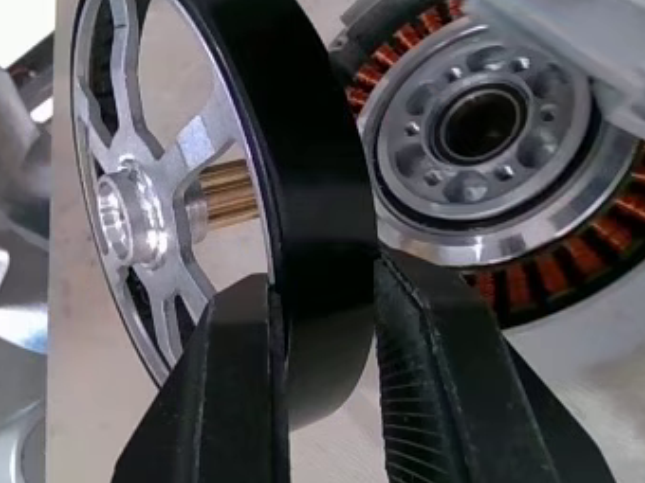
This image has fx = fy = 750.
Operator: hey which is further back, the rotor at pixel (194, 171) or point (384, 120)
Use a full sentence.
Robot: For the rotor at pixel (194, 171) versus point (384, 120), the deeper object is point (384, 120).
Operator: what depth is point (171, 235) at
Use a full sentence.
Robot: In camera coordinates, point (171, 235) has a depth of 12.9 centimetres.
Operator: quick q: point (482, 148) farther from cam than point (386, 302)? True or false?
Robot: true
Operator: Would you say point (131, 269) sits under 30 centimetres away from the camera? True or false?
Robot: true
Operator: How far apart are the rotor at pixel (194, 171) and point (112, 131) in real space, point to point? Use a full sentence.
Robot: The real-world distance between the rotor at pixel (194, 171) and point (112, 131) is approximately 3.0 centimetres.
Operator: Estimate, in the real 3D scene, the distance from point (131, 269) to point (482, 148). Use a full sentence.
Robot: As the crow flies, point (131, 269) to point (482, 148) is 7.5 centimetres.
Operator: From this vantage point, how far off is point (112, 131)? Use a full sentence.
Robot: The camera sees point (112, 131) at a depth of 14.3 centimetres.
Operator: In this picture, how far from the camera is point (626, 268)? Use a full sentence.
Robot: The estimated depth of point (626, 268) from the camera is 12.9 centimetres.
